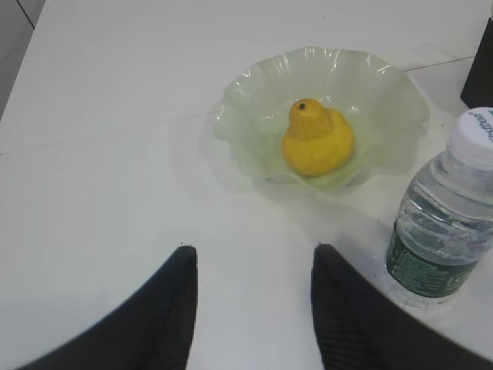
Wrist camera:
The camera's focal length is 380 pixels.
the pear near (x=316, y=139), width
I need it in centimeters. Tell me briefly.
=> A gripper closing on the pear near (x=316, y=139) needs an opening of about 7.0 centimeters.
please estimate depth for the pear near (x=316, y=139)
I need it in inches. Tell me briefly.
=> The depth of the pear near (x=316, y=139) is 14.6 inches.
